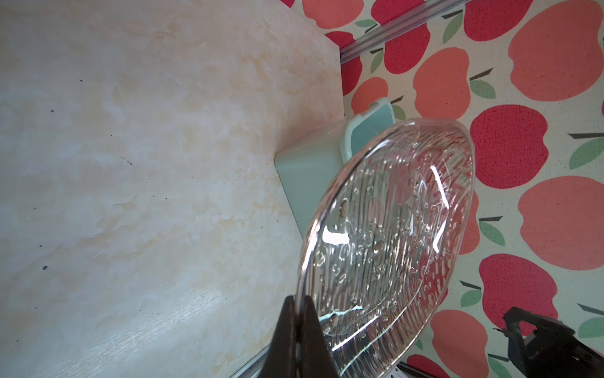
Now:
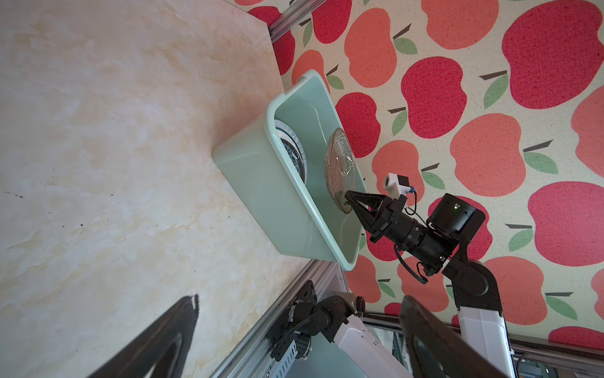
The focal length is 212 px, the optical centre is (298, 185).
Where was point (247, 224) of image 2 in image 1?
[291, 231]
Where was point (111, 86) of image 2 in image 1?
[210, 83]
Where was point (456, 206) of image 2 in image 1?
moved
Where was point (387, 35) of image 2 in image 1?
[463, 75]
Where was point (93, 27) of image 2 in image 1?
[207, 32]
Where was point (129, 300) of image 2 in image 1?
[186, 277]
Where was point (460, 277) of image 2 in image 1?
moved
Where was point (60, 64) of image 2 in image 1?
[179, 59]
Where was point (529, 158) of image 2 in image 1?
out of view
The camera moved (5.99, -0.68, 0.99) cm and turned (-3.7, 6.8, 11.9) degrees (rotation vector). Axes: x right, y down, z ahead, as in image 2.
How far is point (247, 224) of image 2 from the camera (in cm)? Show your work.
In image 1: (291, 231)
Lens distortion: small
With the camera's turn undone = (291, 231) rotated by (3.7, -6.8, -11.9) degrees = (274, 220)
Shift in x = 274 - 247 = 27 px
Pixels from centre = 274 - 298 = -24 px
Depth = (focal length * move right - pixels from centre * move ahead) / shift = (212 * 5.99 - (-24) * 0.99) / 27 = (1269.88 - (-23.76)) / 27 = 1293.64 / 27 = 47.9 cm
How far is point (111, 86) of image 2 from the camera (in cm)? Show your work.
In image 1: (210, 83)
Lens distortion: small, but non-square pixels can throw off triangulation
Estimated depth ≈ 32.0 cm
